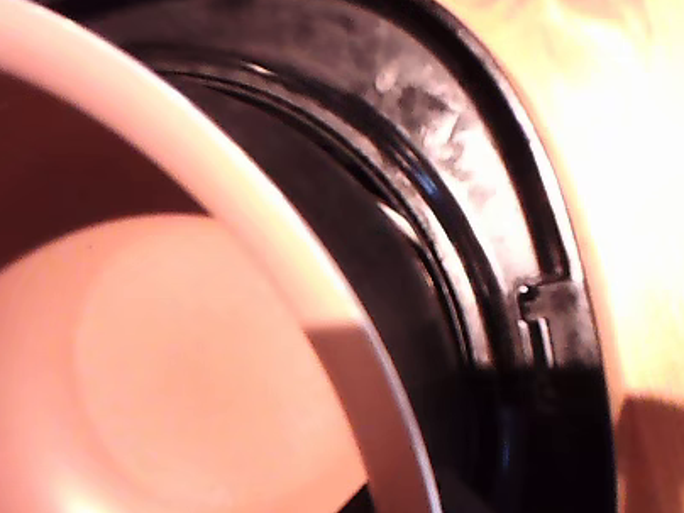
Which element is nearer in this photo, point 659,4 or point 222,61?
point 222,61

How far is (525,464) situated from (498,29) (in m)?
0.230

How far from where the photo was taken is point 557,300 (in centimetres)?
16.7

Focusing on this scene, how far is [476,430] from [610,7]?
23.2 centimetres

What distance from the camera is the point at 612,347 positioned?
323 mm

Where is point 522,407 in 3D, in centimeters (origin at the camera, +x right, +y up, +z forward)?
(4.1, -3.4, 17.0)

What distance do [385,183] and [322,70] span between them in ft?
0.116

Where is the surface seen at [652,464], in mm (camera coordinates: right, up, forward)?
(132, -88, 315)

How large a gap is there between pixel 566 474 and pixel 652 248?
0.184 m

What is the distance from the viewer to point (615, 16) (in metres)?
0.332

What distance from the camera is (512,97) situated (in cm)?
17.8

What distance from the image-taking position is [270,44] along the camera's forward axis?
20.0cm

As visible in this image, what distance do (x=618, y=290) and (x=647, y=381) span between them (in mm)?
41

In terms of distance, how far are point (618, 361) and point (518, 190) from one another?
6.87 inches

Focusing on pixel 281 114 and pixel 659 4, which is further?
pixel 659 4

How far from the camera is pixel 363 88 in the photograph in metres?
0.192

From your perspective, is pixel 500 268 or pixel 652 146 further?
pixel 652 146

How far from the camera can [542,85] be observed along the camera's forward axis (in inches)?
13.28

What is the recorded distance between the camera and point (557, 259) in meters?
0.171

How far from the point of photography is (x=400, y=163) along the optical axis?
0.184 metres

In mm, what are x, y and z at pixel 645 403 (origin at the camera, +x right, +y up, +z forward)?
(129, -63, 317)
